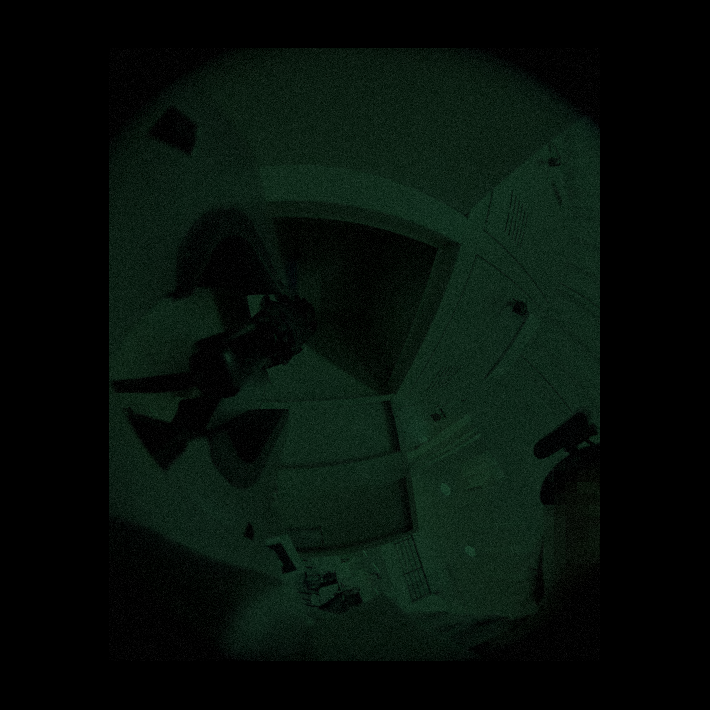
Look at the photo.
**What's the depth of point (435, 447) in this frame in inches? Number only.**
161.5

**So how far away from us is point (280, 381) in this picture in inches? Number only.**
10.0

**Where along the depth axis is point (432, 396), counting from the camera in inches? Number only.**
11.6

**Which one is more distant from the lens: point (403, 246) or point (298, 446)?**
point (403, 246)

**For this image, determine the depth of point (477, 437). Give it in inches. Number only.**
109.5

